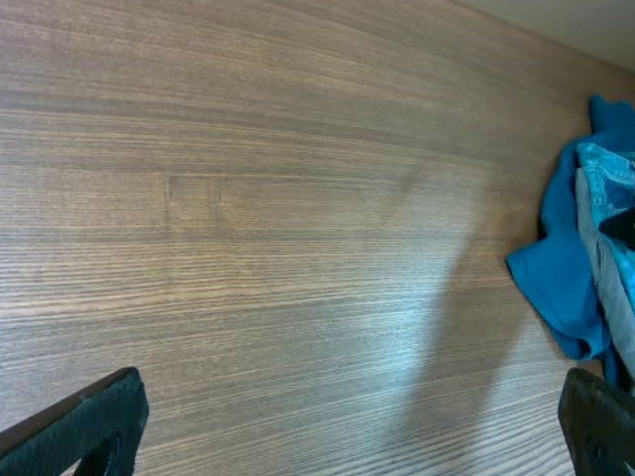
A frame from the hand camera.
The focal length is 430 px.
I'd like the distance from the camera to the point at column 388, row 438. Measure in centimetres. 34.4 cm.
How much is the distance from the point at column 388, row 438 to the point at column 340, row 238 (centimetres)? 17.0 cm.
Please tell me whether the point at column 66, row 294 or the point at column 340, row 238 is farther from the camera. The point at column 340, row 238.
